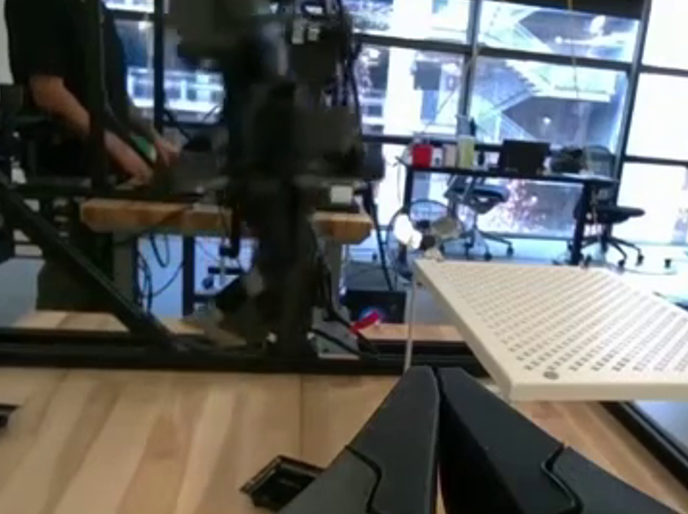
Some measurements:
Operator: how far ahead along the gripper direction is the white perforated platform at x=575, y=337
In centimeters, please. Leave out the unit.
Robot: 34.7
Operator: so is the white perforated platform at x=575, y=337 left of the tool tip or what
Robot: nope
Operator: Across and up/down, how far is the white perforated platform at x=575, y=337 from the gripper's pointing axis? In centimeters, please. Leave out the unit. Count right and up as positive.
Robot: [13.2, -14.7]
